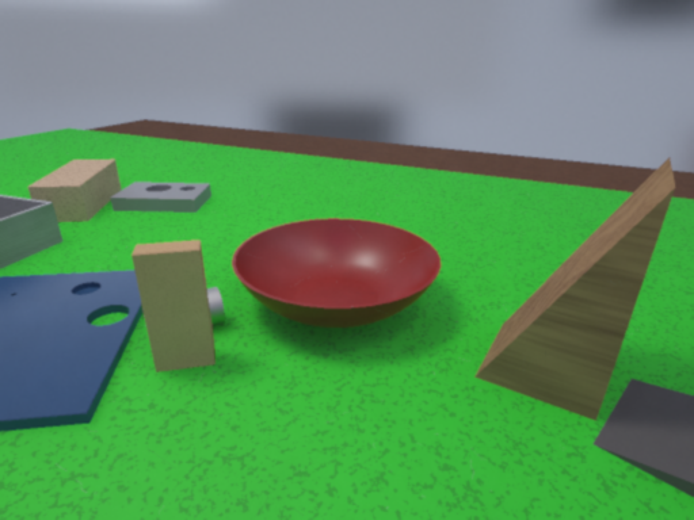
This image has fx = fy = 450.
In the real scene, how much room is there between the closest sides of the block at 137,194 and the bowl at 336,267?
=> 8.9 in
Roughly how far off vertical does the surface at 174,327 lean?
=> 0 degrees
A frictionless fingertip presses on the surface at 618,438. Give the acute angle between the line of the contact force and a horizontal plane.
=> 79 degrees
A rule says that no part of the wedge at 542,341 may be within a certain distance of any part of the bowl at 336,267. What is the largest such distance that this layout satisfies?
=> 2.7 in
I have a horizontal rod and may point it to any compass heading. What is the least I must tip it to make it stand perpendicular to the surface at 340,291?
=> 90 degrees
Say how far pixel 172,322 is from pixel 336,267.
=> 7.9 in
